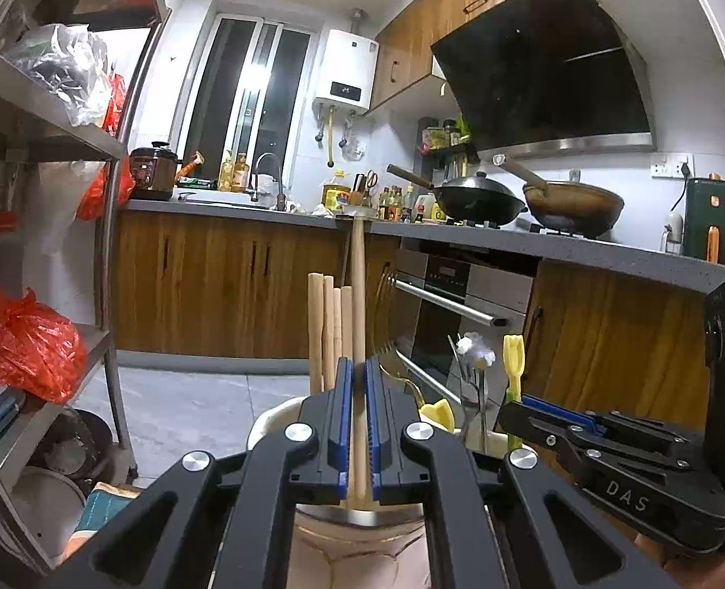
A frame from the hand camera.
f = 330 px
1. I want to know how far the spot at pixel [186, 385] is from the spot at pixel [306, 55].
A) 222 centimeters
B) 67 centimeters
C) 122 centimeters
D) 402 centimeters
A)
2. I want to know how far the spot at pixel [103, 98] is from the spot at pixel [397, 547].
A) 29 centimeters
B) 63 centimeters
B)
3. I want to know how far the spot at pixel [252, 310] is from the spot at pixel [591, 454].
A) 148 centimeters
B) 292 centimeters
A)
4. In terms of depth, which comes first from the camera: the spot at pixel [252, 310] or the spot at pixel [184, 140]?
A) the spot at pixel [184, 140]
B) the spot at pixel [252, 310]
B)
5. Let me know the depth of the spot at pixel [306, 55].
A) 129 centimeters
B) 186 centimeters
B)
6. Compare the spot at pixel [186, 385] with the spot at pixel [591, 454]: which one is closer to the camera?
A) the spot at pixel [186, 385]
B) the spot at pixel [591, 454]
B)
7. Along the viewing direction, how far away is the spot at pixel [103, 98]?
A) 20 centimeters
B) 33 centimeters
B)
8. Estimate the camera's range to the spot at pixel [397, 547].
A) 14 centimeters
B) 9 centimeters
B)
